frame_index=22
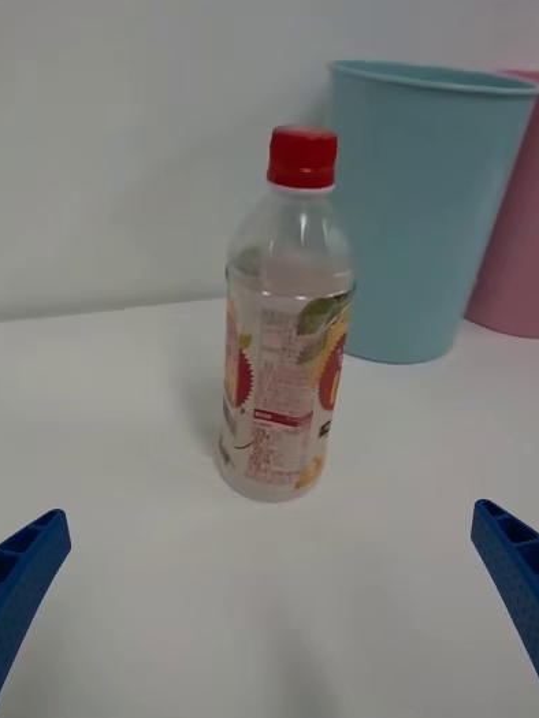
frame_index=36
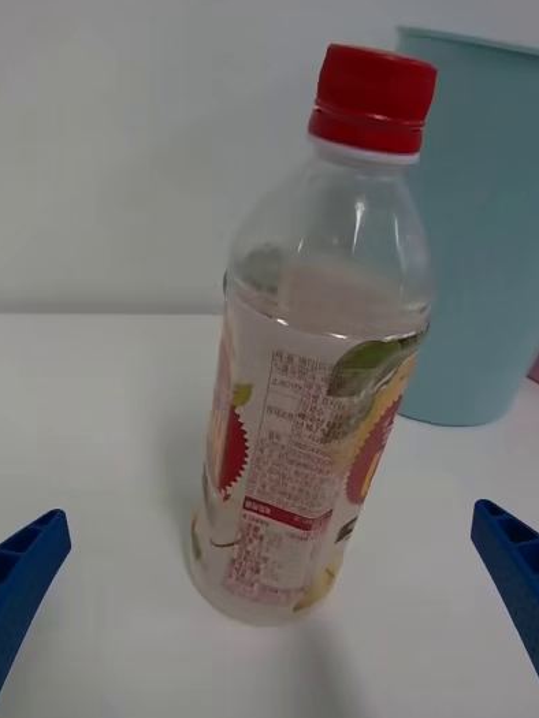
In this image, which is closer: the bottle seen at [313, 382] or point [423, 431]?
bottle seen at [313, 382]
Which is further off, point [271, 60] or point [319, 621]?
point [271, 60]
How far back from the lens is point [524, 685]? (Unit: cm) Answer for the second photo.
20.8
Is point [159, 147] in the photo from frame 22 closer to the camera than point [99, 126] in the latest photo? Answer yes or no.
no
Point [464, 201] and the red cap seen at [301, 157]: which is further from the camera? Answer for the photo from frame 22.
point [464, 201]
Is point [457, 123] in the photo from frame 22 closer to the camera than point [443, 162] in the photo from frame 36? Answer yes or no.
no
